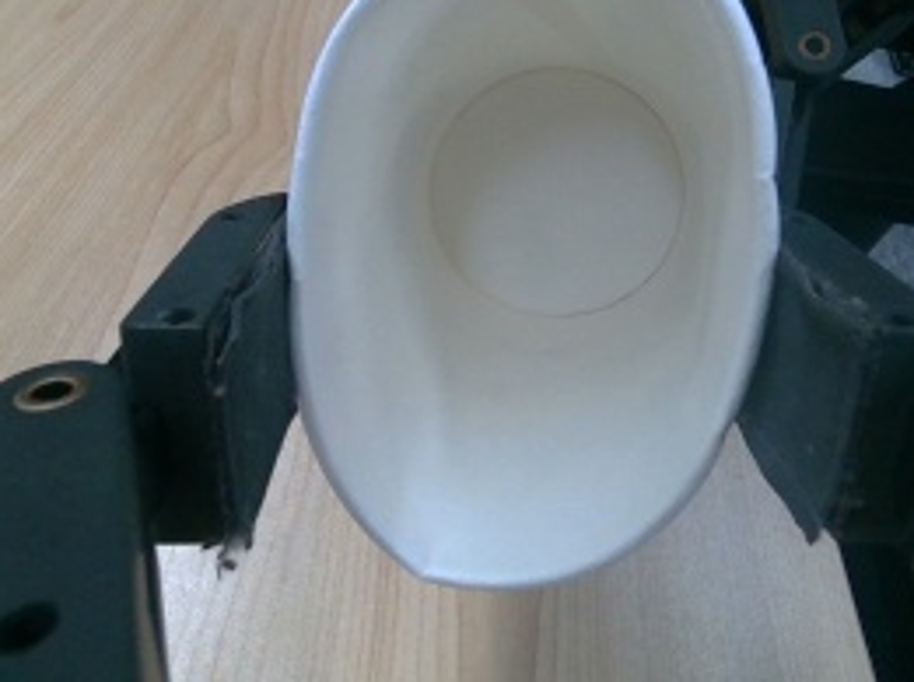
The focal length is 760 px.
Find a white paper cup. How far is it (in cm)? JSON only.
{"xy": [534, 204], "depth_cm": 12.9}
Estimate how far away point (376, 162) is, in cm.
10.7
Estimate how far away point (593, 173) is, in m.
0.125
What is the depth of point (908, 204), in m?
0.379
